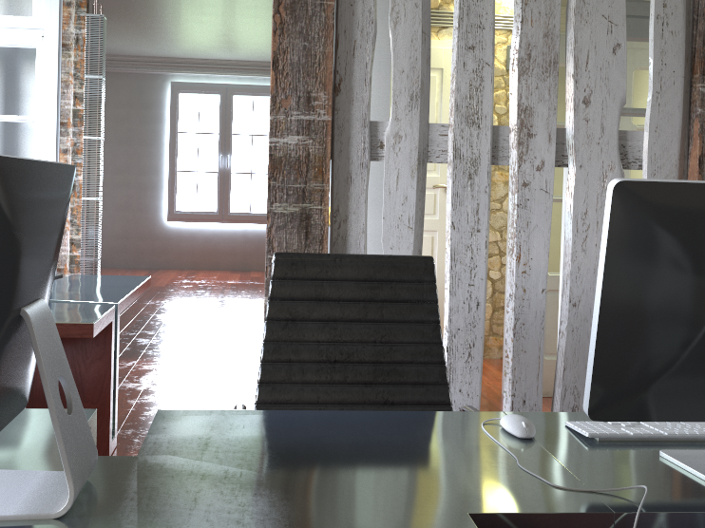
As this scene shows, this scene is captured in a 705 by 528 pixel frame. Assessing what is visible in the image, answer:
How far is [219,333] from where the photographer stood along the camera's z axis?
6.86 m

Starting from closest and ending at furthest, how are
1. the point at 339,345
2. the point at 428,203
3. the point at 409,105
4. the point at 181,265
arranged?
the point at 339,345 < the point at 409,105 < the point at 428,203 < the point at 181,265

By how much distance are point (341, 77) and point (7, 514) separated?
162cm

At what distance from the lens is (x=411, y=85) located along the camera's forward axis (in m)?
2.46

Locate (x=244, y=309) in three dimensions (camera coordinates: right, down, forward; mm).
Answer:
(-1062, 441, 8296)

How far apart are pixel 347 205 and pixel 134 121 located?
10.00m

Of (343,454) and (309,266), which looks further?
(309,266)

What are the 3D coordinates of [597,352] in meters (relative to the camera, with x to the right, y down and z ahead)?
(0.41, 0.15, 1.43)

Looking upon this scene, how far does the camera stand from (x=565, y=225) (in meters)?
2.56

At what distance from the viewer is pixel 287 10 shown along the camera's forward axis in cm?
236

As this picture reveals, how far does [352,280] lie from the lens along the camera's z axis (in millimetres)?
2146

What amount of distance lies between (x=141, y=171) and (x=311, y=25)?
32.6 ft

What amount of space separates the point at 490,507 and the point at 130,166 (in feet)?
36.9

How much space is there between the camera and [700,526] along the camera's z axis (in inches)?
49.6

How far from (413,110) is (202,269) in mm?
9917

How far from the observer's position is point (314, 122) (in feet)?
7.85

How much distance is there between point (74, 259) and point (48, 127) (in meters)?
0.88

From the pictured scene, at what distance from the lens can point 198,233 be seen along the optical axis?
12039mm

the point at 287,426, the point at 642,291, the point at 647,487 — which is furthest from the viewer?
the point at 287,426

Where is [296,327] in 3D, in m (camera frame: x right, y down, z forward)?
(-0.14, 0.16, 2.12)

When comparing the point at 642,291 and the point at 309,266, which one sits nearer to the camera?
the point at 642,291

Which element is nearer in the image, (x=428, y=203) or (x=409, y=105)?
(x=409, y=105)

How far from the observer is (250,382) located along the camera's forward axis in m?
5.19
